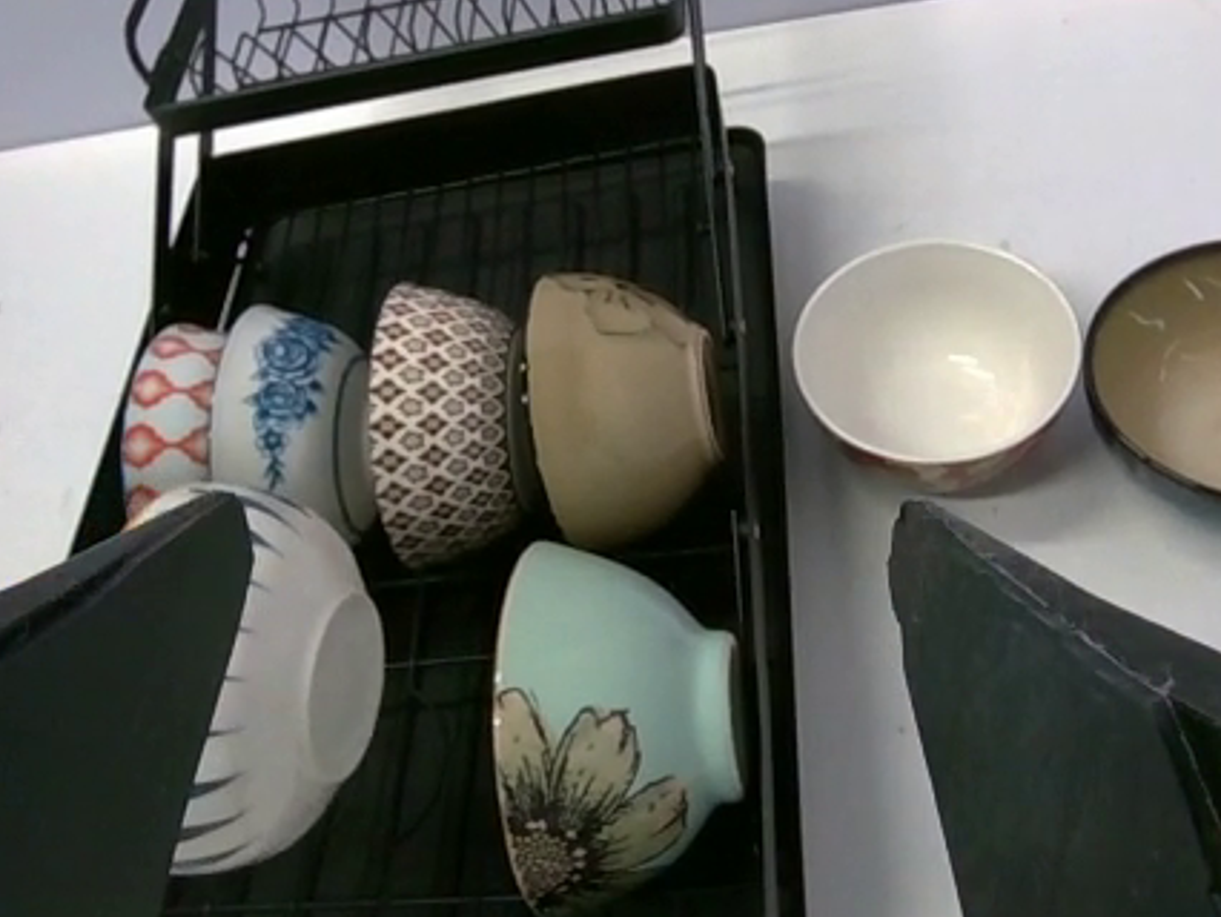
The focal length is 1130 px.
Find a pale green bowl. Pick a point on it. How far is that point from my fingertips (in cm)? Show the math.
Where the fingertips would meet: at (561, 527), depth ≈ 14.9 cm
Pale green bowl: at (614, 720), depth ≈ 32.5 cm
Ahead = object depth - fingertip depth = 32.5 - 14.9 = 17.6 cm
Right of the fingertips ≈ 0.9 cm
Down from the fingertips ≈ 7.8 cm
Total distance = sqrt(ahead^2 + right^2 + down^2) = sqrt(17.6^2 + 0.9^2 + 7.8^2) = 19.3 cm
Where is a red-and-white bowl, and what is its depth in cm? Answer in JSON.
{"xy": [938, 351], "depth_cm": 51.5}
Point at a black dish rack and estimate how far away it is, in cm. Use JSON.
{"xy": [391, 909], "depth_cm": 42.5}
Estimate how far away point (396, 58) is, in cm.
51.4
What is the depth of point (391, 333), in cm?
42.1
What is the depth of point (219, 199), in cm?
60.6
